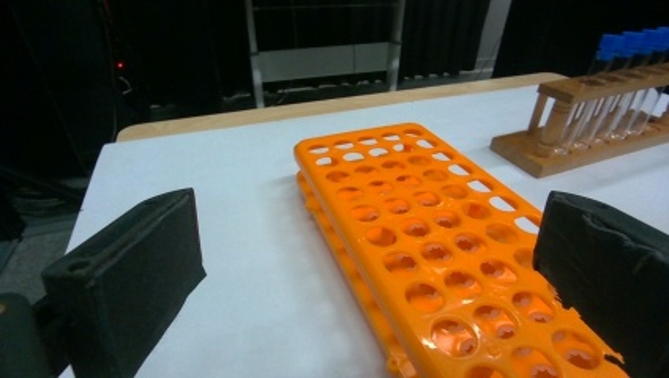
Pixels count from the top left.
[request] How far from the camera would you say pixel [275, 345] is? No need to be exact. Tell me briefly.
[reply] Pixel [275, 345] is at a depth of 19 cm.
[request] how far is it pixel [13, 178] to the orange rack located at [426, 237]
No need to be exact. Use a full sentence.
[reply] The distance separating pixel [13, 178] and the orange rack located at [426, 237] is roughly 140 cm.
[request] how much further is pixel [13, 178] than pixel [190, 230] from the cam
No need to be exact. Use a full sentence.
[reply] Along the depth axis, pixel [13, 178] lies beyond pixel [190, 230] by 100 cm.
